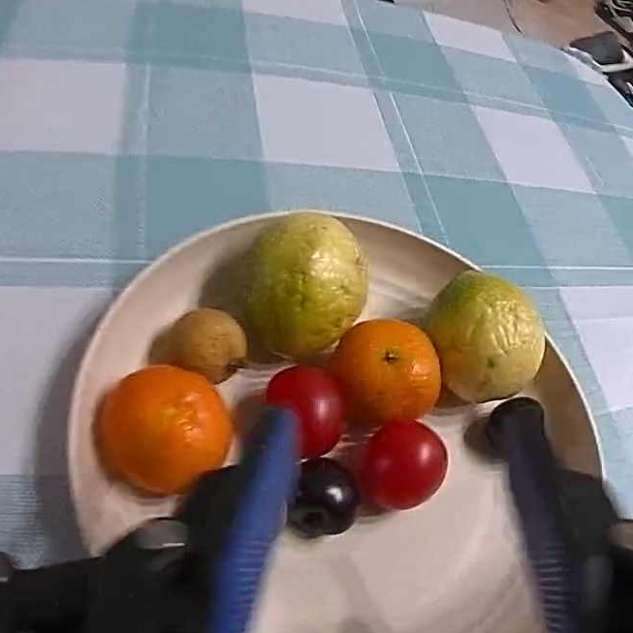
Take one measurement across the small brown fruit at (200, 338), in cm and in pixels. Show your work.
Real size ≈ 3.0 cm
Opposite edges: (173, 325), (244, 361)
Size in the image = √((244 − 173)² + (361 − 325)²) = 80 px
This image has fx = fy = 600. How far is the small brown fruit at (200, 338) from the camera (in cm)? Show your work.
Depth = focal length × real size / size in the image = 600 × 3.0 / 80 = 22.5 cm
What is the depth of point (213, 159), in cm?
30.5
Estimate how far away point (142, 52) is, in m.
0.333
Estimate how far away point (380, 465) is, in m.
0.210
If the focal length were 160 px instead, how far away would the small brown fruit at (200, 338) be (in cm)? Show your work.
Depth = focal length × real size / size in the image = 160 × 3.0 / 80 = 6.0 cm
